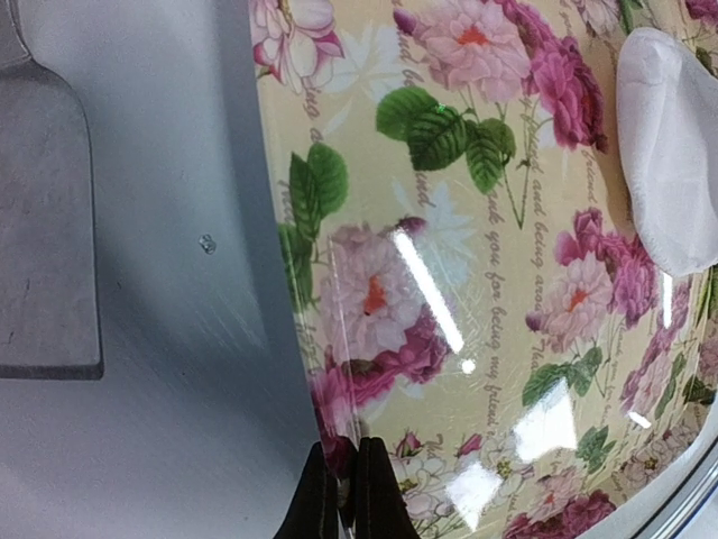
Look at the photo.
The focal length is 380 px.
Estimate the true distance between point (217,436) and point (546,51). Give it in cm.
14.8 cm

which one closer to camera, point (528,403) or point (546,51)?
point (546,51)

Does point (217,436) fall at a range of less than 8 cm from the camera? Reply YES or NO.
NO

